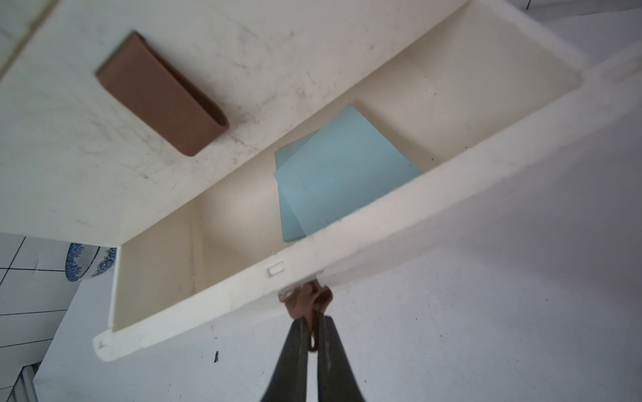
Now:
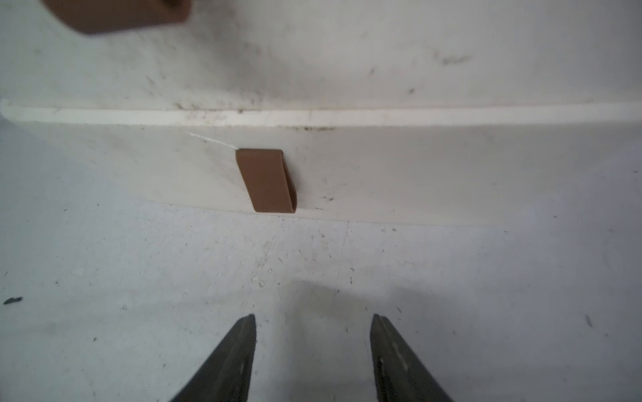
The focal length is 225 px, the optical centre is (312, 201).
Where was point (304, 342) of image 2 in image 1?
out of view
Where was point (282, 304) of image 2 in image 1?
out of view
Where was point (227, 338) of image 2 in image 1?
on the gripper
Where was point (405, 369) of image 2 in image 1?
on the gripper
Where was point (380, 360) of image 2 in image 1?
on the gripper
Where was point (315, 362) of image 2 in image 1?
out of view
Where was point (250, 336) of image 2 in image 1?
on the gripper
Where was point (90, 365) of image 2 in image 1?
out of view
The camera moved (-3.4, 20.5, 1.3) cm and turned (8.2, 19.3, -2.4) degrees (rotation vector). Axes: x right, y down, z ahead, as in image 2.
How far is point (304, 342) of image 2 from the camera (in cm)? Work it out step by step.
Match in image 1: out of view, so can't triangulate
Estimated depth ≈ 11.5 cm
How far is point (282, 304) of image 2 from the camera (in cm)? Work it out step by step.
Match in image 1: out of view, so can't triangulate
Estimated depth ≈ 12.4 cm
